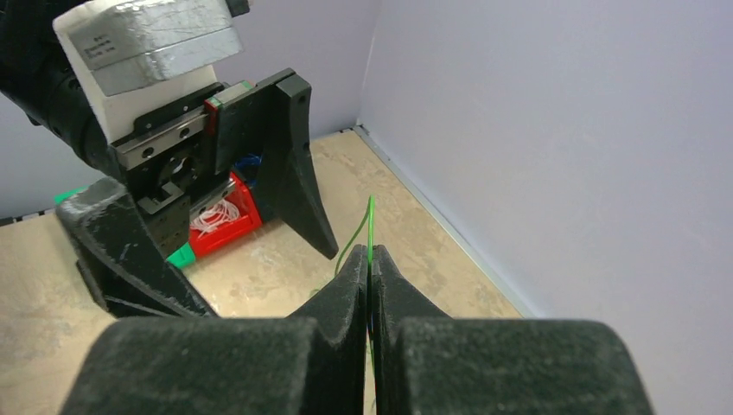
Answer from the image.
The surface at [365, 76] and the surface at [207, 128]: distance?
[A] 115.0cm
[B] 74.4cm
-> [B] 74.4cm
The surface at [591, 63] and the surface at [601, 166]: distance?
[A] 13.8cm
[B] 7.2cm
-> [A] 13.8cm
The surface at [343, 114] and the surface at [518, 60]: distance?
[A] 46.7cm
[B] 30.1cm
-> [A] 46.7cm
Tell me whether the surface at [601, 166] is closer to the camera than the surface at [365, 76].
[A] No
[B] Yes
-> [B] Yes
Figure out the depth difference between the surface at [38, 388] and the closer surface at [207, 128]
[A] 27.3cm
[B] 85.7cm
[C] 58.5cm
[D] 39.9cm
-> [A] 27.3cm
